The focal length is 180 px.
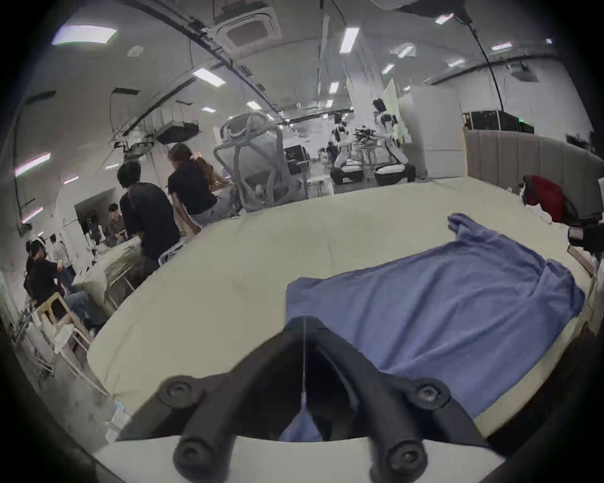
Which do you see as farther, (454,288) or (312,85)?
(312,85)

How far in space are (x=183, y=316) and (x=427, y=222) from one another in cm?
77.3

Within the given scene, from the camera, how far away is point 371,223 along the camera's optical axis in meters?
0.589

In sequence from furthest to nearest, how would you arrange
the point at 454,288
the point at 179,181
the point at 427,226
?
the point at 179,181 > the point at 427,226 > the point at 454,288

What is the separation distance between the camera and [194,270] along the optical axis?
59.5 cm

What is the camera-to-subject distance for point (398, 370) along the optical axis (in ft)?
0.561

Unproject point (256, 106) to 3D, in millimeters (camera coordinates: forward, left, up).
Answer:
(5728, 1845, 5496)

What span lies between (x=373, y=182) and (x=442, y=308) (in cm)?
341.5

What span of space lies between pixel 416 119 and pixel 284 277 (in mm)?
3425

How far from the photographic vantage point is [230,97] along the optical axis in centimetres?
491.2

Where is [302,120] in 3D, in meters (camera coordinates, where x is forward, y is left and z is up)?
(6.345, 0.005, 5.034)

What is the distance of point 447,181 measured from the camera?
857 millimetres

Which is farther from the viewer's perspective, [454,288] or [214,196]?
[214,196]

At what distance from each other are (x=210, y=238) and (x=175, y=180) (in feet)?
2.619

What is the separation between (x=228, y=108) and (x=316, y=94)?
362.3 centimetres

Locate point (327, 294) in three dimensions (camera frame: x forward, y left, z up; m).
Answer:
(0.342, -0.048, -0.103)

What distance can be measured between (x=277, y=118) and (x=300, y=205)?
7419 mm

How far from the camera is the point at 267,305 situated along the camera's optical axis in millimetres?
356

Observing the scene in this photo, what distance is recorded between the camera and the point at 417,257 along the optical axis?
0.356 meters

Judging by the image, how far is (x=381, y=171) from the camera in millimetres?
2652

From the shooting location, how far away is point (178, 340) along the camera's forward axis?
297 mm

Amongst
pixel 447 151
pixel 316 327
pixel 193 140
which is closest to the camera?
pixel 316 327
